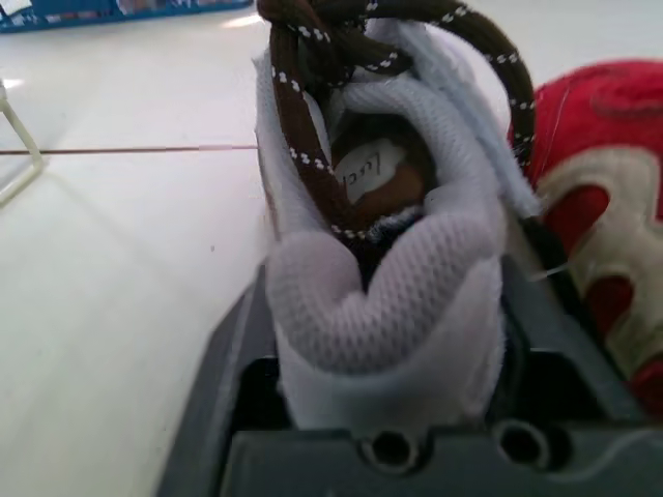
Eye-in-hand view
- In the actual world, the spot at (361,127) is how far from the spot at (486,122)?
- 2.6 centimeters
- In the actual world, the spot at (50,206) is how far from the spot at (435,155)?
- 15.5 centimeters
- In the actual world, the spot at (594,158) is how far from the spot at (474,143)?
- 3.6 centimeters
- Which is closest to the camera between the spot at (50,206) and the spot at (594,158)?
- The spot at (594,158)
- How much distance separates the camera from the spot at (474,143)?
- 7.7 centimeters
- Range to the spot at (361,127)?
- 8.6 centimeters
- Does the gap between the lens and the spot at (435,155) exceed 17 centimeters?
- No
